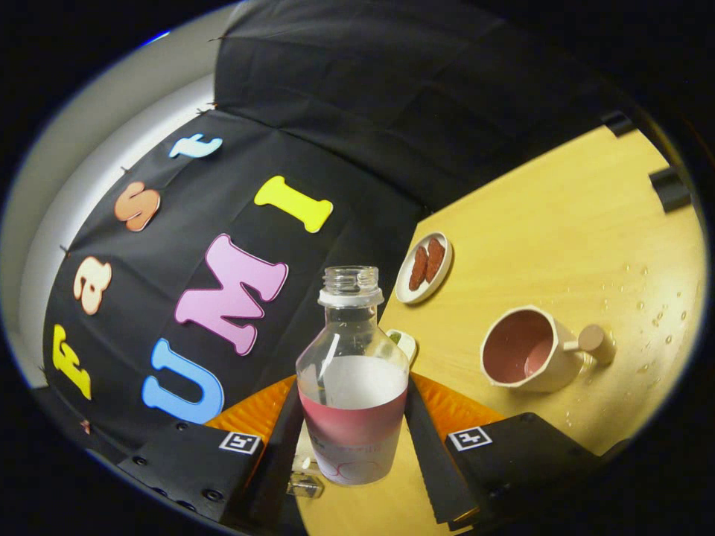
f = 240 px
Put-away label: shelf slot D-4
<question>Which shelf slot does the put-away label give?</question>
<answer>The label gives shelf slot D-4.</answer>
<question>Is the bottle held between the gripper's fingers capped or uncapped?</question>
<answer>The bottle is uncapped.</answer>
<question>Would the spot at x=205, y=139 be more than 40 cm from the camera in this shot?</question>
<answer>yes</answer>
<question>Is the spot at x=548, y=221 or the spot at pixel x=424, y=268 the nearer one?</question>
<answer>spot at x=548, y=221</answer>
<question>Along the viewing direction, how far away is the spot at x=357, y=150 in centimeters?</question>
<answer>94.1</answer>
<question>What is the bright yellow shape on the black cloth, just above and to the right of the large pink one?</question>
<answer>It is a letter I.</answer>
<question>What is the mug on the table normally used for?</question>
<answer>Holding drinks</answer>
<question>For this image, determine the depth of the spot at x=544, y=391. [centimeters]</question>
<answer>16.7</answer>
